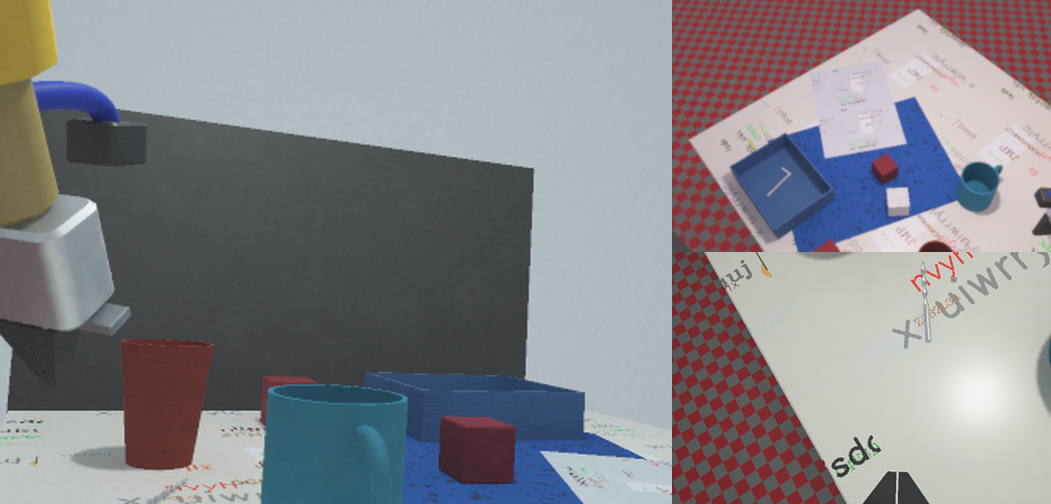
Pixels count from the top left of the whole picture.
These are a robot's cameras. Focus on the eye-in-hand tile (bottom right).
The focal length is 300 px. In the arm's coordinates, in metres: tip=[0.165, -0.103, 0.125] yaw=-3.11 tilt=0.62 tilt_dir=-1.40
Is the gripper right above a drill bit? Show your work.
Drill bit: at (926, 304)
Spot straight below the gripper: (911, 469)
Offset right in the picture ≈ 0.009 m
Offset up in the picture ≈ 0.117 m
Picture right, in the arm's axes = (cos(yaw), sin(yaw)) = (cos(-3.11), sin(-3.11)) = (-1.000, -0.032)
Picture up, in the arm's axes = (-sin(yaw), cos(yaw)) = (0.032, -1.000)
Move = offset right × picture right + offset up × picture up = 0.009 × (-1.000, -0.032) + 0.117 × (0.032, -1.000) = (-0.005, -0.117) m
Target = tip + move = (0.165, -0.103) + (-0.005, -0.117) = (0.160, -0.220) m
Length of the move = √((-0.005)² + (-0.117)²) = 0.117 m
Lined up (within 0.02 m)? 0.117 ≥ 0.02, so no
